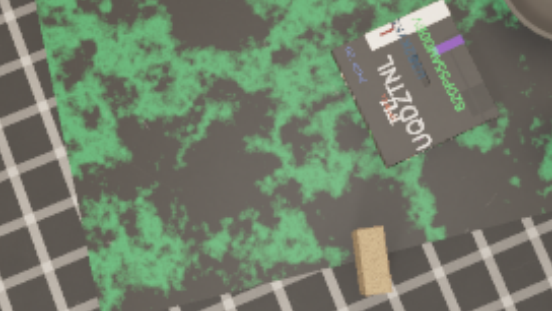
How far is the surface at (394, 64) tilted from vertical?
90 deg

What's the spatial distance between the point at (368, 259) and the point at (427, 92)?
11.4cm

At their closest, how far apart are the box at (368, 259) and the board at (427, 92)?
3.6cm

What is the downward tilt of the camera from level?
84 deg

